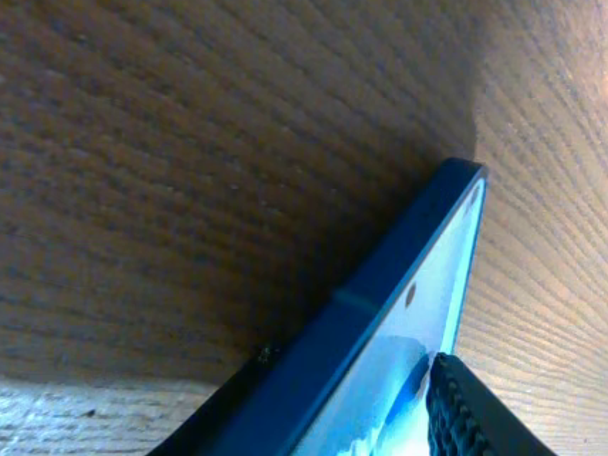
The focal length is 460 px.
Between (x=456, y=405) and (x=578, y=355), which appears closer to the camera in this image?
(x=456, y=405)

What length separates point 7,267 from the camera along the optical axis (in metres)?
0.065

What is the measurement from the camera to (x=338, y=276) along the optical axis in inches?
3.69

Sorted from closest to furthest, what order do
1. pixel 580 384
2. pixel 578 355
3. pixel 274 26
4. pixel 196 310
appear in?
pixel 274 26
pixel 196 310
pixel 578 355
pixel 580 384

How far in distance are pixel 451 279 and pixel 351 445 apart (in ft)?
0.123

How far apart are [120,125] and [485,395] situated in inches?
2.64

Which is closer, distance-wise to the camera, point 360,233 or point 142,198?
point 142,198

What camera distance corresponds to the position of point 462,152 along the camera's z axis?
0.091 metres

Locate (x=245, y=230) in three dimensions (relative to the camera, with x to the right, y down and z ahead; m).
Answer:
(-0.009, 0.000, 0.078)

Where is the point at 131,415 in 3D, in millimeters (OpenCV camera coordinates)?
(-31, 34, 89)

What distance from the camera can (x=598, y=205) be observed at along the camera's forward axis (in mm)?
128

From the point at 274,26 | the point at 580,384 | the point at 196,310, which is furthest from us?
the point at 580,384

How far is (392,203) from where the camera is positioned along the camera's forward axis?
9.0 centimetres

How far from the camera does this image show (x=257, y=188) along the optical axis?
0.075m

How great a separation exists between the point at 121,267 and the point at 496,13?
7.5 centimetres

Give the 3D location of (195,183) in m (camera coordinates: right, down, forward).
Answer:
(-0.016, -0.006, 0.069)

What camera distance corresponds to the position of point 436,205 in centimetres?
8.4

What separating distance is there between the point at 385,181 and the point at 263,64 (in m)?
0.033

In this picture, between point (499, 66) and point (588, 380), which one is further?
point (588, 380)

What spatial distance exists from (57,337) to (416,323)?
60 mm

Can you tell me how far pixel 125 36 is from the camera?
2.19 inches

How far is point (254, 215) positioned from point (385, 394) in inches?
1.67

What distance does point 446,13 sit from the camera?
72mm
